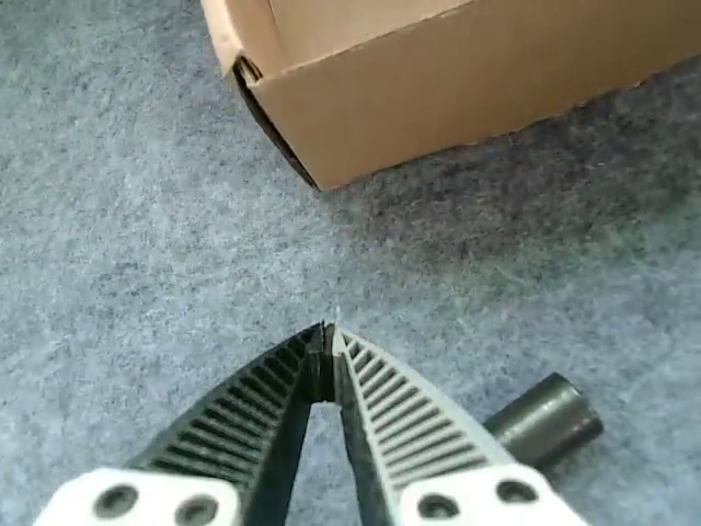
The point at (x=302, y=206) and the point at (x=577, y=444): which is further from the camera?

the point at (x=302, y=206)

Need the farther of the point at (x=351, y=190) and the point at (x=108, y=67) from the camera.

the point at (x=108, y=67)

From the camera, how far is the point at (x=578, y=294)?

14.1 cm

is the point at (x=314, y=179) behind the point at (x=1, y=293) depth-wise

no

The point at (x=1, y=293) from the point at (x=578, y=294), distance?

20.4 cm

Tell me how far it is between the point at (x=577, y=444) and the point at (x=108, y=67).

22.2 cm

